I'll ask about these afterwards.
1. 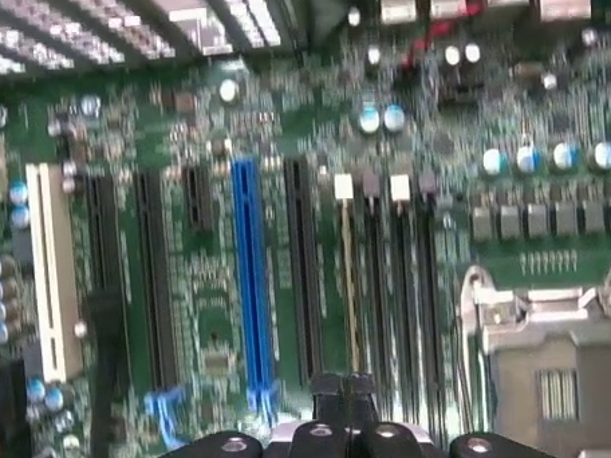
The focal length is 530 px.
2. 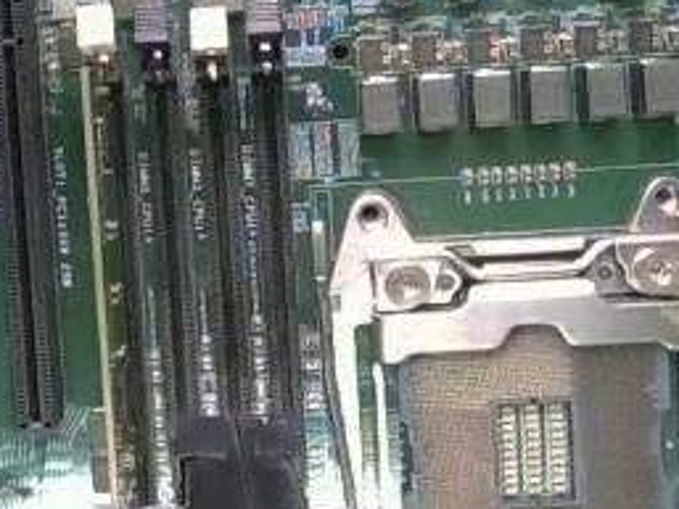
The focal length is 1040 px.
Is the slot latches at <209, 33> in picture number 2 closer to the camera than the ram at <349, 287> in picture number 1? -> yes
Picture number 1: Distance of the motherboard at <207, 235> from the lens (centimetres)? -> 21.8
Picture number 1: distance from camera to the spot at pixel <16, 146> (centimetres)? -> 22.4
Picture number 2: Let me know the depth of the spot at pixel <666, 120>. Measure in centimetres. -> 21.0
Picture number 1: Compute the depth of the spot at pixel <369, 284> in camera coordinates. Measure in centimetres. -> 21.0
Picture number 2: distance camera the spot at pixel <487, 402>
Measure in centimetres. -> 21.3
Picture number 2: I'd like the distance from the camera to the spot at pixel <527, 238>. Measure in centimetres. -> 20.9
